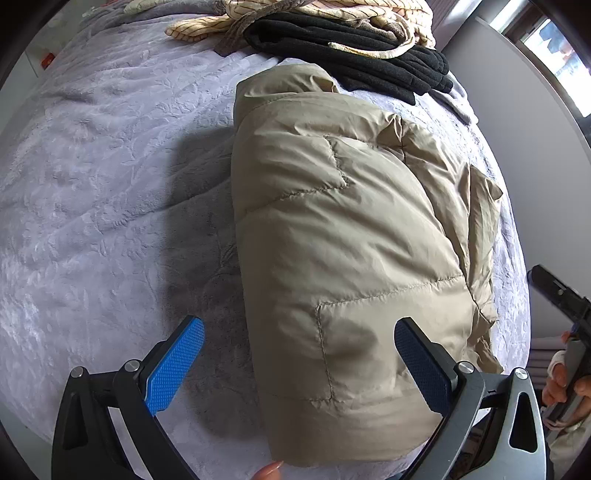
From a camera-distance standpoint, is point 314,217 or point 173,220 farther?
point 173,220

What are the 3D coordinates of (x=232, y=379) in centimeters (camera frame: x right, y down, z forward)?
(-6.9, 13.1, 20.7)

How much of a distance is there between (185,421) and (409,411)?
8.95 inches

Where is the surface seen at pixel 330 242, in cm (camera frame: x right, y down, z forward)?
(2.0, -0.7, 13.8)

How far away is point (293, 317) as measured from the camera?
0.438ft

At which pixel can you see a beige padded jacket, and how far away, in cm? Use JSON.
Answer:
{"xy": [343, 236], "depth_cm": 13.9}

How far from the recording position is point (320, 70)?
18.2 centimetres

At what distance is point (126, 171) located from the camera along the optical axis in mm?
242

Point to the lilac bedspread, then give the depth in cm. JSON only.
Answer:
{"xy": [111, 184], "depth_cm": 23.4}

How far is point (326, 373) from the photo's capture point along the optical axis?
0.123m

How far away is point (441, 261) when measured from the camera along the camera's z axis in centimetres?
15.0

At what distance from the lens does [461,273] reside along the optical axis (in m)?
0.161

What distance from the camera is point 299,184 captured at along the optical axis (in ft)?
0.487

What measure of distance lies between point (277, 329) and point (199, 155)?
0.243m

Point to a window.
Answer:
(554, 56)

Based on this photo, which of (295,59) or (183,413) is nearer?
(183,413)

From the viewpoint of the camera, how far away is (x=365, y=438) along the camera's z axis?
0.109 meters

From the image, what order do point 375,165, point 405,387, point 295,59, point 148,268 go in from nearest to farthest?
point 405,387 < point 375,165 < point 148,268 < point 295,59

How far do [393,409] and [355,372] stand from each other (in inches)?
1.71

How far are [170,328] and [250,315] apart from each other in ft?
0.407
